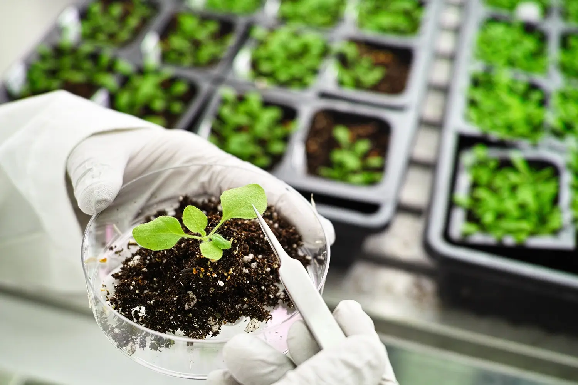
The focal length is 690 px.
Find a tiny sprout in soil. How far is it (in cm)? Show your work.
Position in the image: (198, 223)
Endpoints: (139, 244), (266, 200)
Size in the image = √((266 − 139)² + (244 − 200)²) = 134 px
Physical size ≈ 4.9 cm
Distance = focal length × physical size / size in the image = 690 × 4.9 / 134 = 25.2 cm
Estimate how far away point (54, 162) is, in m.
0.320
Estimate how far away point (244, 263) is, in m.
0.252
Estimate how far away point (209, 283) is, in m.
0.245
